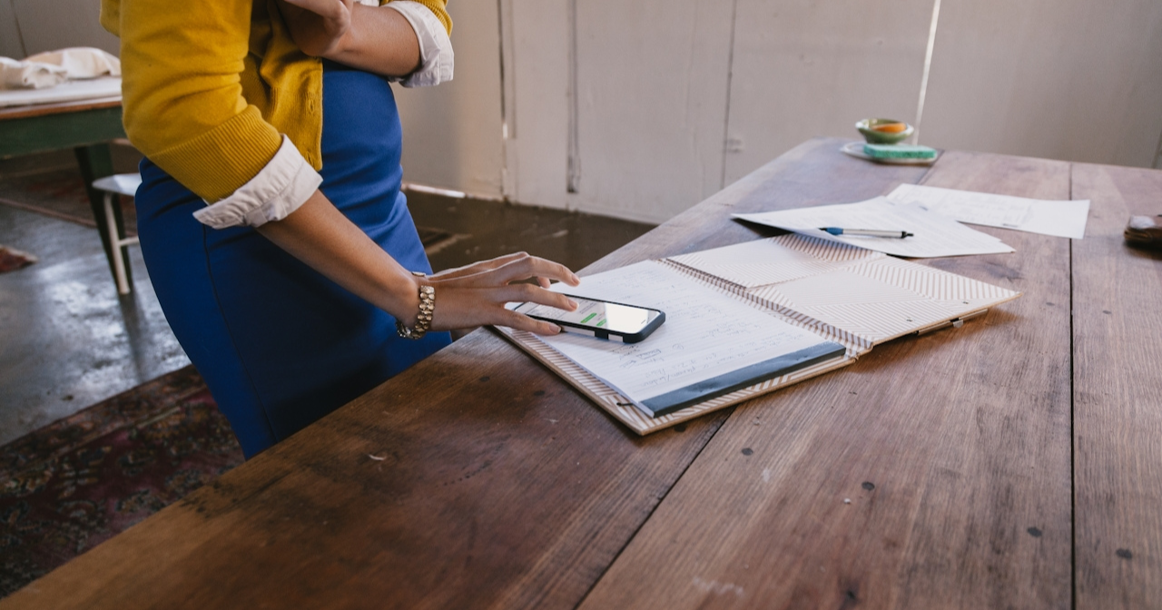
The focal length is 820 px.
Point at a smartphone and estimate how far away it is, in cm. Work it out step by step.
Location: (600, 319)
Edges: (515, 309), (664, 320)
Apparent size = √((664 − 515)² + (320 − 309)²) = 149 px
Real size ≈ 12.1 cm
Depth = focal length × real size ÷ apparent size = 820 × 12.1 ÷ 149 = 66.6 cm
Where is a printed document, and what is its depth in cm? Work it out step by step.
Location: (886, 219)
Edges: (734, 214), (1011, 249)
Apparent size = √((1011 − 734)² + (249 − 214)²) = 279 px
Real size ≈ 31.9 cm
Depth = focal length × real size ÷ apparent size = 820 × 31.9 ÷ 279 = 93.8 cm
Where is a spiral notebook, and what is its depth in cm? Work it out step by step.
Location: (752, 322)
Edges: (538, 359), (1017, 294)
Apparent size = √((1017 − 538)² + (359 − 294)²) = 483 px
Real size ≈ 40.1 cm
Depth = focal length × real size ÷ apparent size = 820 × 40.1 ÷ 483 = 68.1 cm
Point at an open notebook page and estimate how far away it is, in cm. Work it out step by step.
Location: (688, 340)
Edges: (542, 339), (841, 355)
Apparent size = √((841 − 542)² + (355 − 339)²) = 299 px
Real size ≈ 23.0 cm
Depth = focal length × real size ÷ apparent size = 820 × 23.0 ÷ 299 = 63.1 cm
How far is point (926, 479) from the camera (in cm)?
50.3
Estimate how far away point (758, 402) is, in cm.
58.3
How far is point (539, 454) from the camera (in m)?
0.52
